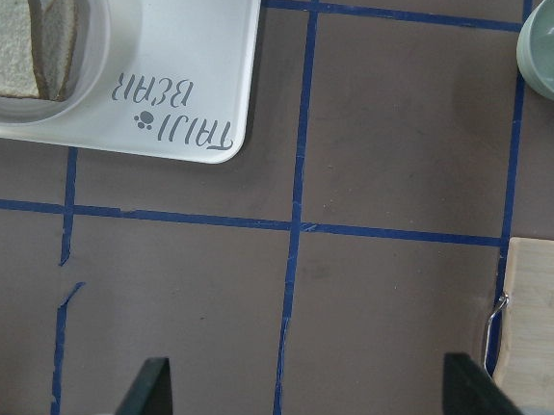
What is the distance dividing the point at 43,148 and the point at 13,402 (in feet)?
0.910

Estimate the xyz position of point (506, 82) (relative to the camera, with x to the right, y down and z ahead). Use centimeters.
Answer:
(25.3, -13.8, 49.5)

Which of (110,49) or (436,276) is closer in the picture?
(110,49)

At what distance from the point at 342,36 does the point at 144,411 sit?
0.450 metres

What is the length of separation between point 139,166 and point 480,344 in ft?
1.401

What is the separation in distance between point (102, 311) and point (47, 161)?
6.74 inches

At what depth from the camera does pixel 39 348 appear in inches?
18.89

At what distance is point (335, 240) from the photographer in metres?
0.495

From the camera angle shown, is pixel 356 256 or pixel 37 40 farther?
pixel 356 256

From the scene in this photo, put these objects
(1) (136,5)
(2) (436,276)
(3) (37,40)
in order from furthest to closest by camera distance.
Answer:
(2) (436,276) → (1) (136,5) → (3) (37,40)

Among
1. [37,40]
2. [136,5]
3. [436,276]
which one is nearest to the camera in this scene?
[37,40]

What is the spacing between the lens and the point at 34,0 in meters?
0.413

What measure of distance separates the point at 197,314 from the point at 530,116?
428mm

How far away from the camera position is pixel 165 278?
48.5cm

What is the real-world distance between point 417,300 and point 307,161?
0.650 feet

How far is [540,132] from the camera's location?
1.640 ft

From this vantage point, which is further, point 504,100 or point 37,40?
point 504,100

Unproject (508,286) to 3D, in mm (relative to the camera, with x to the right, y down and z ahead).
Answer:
(255, 87, 498)

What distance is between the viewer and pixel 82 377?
1.590ft

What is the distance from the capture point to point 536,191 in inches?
19.81

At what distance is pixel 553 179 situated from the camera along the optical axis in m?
0.503

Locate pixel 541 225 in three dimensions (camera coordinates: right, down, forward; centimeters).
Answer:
(29.7, 2.1, 50.6)

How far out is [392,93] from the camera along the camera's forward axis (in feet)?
1.605
